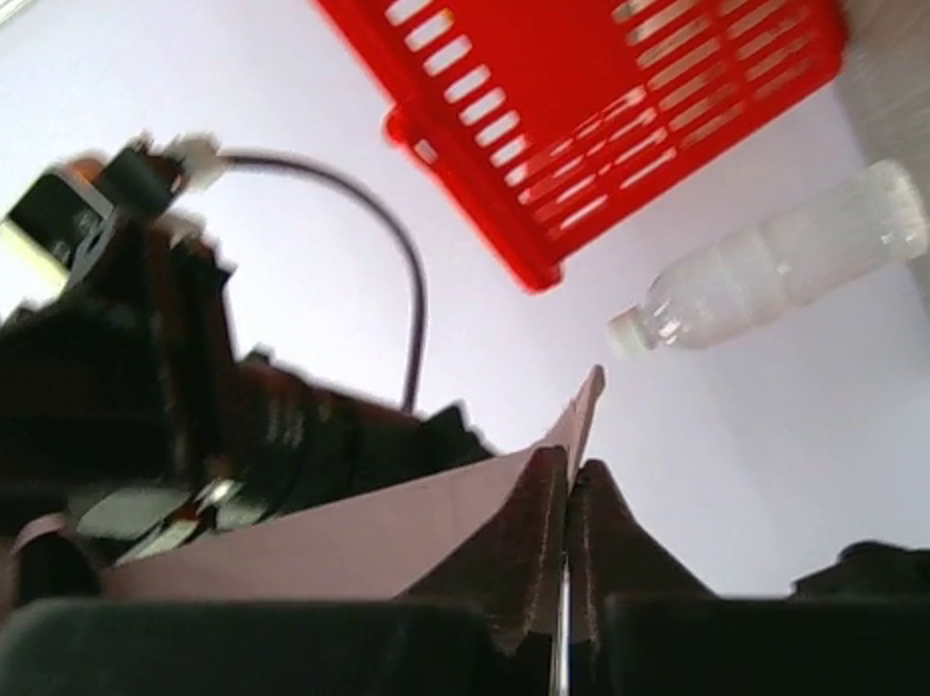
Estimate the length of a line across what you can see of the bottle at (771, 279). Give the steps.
Real span ≈ 6.0 cm
Edge pixels: (746, 227), (787, 312)
Span in the image = √((787 − 746)² + (312 − 227)²) = 94 px
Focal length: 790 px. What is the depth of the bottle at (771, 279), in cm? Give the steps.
Distance from the camera = focal length × real span / span in the image = 790 × 6.0 / 94 = 50.4 cm
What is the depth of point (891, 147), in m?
0.48
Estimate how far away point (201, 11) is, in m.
0.74
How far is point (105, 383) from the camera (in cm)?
20.7
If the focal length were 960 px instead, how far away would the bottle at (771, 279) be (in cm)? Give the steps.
Distance from the camera = focal length × real span / span in the image = 960 × 6.0 / 94 = 61.3 cm
